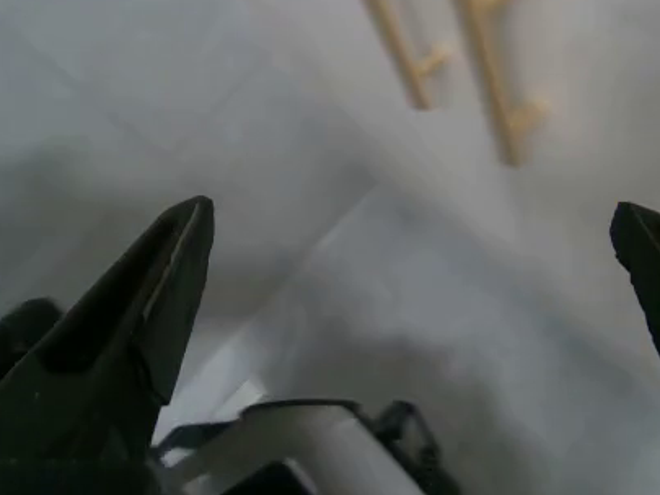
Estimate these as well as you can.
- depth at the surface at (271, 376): 42 in
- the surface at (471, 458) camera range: 31 in
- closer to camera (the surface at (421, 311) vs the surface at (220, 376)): the surface at (421, 311)
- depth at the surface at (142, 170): 30 in
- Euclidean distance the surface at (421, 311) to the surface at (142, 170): 20 in
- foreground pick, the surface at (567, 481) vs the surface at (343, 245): the surface at (567, 481)
